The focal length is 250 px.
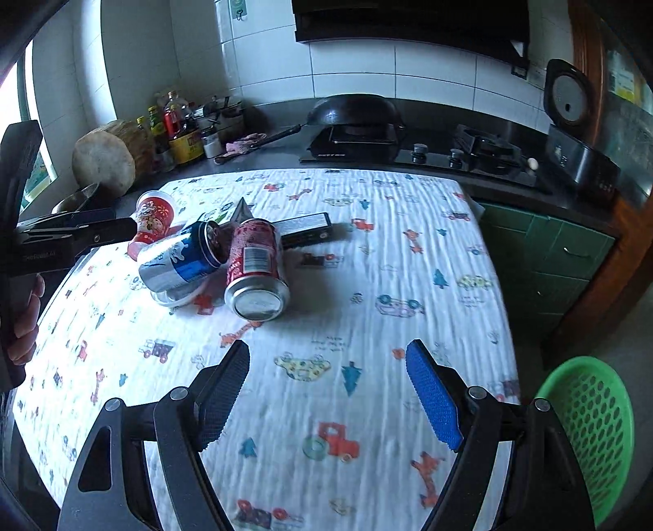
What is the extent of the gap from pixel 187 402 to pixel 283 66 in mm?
1132

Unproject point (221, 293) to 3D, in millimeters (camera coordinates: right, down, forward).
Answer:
(-128, 18, 291)

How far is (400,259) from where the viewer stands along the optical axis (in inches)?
12.06

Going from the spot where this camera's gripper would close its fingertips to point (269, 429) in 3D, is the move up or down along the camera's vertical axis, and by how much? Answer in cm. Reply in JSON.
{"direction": "down", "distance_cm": 9.1}

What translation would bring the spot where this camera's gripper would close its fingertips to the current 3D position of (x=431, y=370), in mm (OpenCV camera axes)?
(41, 0, -41)

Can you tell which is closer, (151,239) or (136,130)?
(151,239)

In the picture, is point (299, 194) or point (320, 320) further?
point (299, 194)

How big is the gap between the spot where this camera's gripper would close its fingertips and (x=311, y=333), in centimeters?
11.8

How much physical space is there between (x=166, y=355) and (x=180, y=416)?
22.3 centimetres

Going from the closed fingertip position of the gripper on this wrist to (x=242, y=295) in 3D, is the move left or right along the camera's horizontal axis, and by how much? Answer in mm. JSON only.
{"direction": "left", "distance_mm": 76}

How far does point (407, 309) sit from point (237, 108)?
37.72 inches

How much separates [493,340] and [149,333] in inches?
15.70

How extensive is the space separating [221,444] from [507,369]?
0.28 meters

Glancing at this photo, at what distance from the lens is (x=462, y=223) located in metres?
0.35

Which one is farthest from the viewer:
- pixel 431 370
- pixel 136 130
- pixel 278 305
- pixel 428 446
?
pixel 136 130

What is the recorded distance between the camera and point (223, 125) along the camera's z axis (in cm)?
74.0

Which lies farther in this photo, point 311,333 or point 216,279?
point 216,279

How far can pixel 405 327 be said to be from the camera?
0.789 ft

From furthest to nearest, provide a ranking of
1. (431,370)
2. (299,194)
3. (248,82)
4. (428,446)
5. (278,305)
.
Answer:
(248,82), (299,194), (278,305), (428,446), (431,370)

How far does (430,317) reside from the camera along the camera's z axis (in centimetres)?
24.5

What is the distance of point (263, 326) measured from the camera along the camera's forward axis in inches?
10.01

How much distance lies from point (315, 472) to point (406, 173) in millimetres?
570

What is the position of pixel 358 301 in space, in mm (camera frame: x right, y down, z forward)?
(36, 25, 268)

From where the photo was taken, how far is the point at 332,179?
1.560 feet

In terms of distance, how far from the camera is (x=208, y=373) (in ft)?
0.28

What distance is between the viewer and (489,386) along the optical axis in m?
0.18

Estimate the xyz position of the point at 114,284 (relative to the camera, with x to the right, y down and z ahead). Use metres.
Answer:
(-0.371, 0.011, 0.326)
